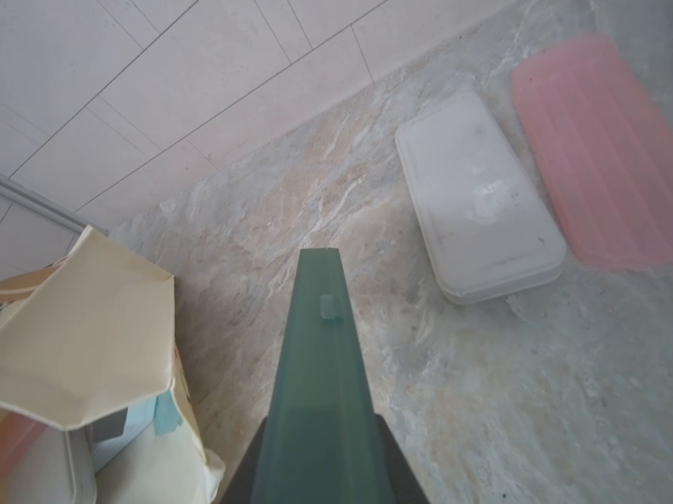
Swinging the camera to the right, is the pink case at pixel [615, 158] lost from view earlier or later than the middle of the current shot? Format: JSON
=> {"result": "later"}
As a diptych made by cutting this image in two, which panel shows the part of the pink case at pixel [615, 158], left or right? Format: JSON
=> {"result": "right"}
